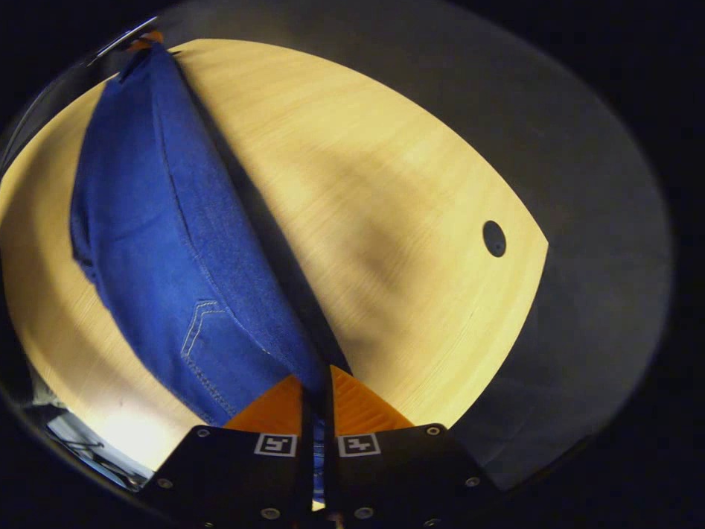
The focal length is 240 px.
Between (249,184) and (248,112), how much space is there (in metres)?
0.107

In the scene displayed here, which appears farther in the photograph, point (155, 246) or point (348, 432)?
point (155, 246)

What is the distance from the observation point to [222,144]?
181 millimetres

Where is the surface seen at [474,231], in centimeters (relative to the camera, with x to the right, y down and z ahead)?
(14.4, -4.4, 25.2)

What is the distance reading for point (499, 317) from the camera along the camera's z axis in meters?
0.251

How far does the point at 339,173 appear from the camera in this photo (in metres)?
0.208

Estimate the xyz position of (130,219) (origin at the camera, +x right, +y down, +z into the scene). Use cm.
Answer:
(-19.0, -4.8, 13.7)

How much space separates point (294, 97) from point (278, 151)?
0.102 m

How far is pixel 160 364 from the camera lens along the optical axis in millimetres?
134

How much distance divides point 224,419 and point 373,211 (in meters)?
0.251

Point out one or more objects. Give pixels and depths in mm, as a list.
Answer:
- jeans (163, 241): 146 mm
- table (394, 219): 217 mm

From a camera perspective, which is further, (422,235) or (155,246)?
(422,235)

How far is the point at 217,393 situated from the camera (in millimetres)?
143

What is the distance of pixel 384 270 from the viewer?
0.684 ft

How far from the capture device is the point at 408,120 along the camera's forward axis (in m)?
0.257

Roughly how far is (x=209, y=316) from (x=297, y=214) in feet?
0.385

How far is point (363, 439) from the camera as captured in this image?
6.1 cm

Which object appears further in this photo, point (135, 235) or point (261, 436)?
point (135, 235)
